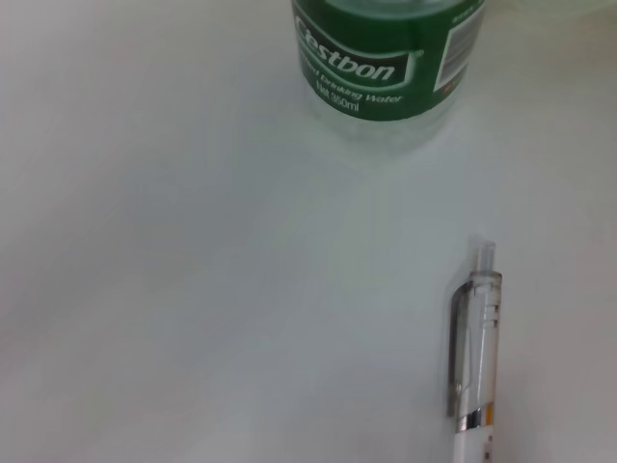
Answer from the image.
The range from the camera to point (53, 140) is nine inches.
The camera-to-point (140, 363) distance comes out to eight inches.
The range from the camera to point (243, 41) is ten inches.
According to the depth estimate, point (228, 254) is nine inches from the camera.
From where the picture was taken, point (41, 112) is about nine inches away.
